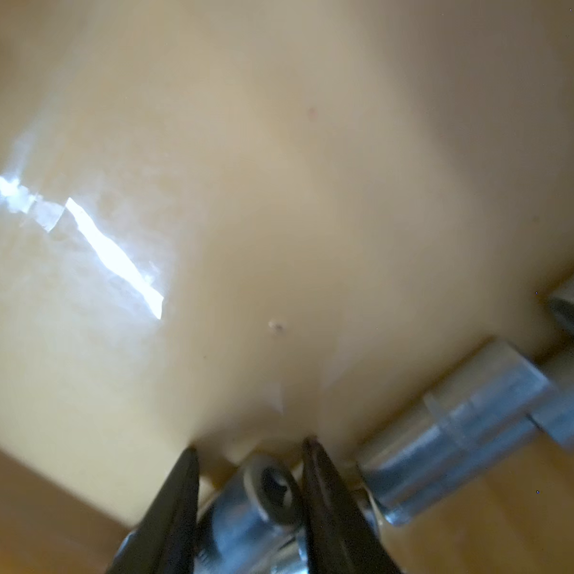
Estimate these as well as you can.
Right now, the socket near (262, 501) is 2 cm from the gripper tips.
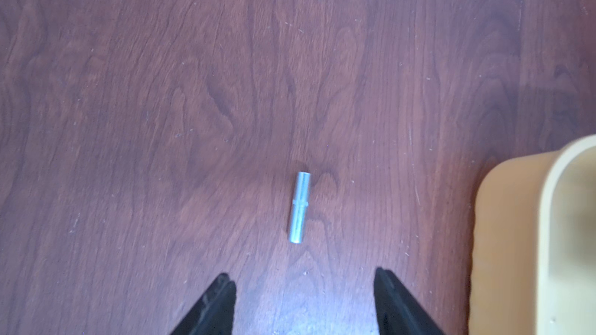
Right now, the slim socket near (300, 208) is 8 cm from the gripper tips.
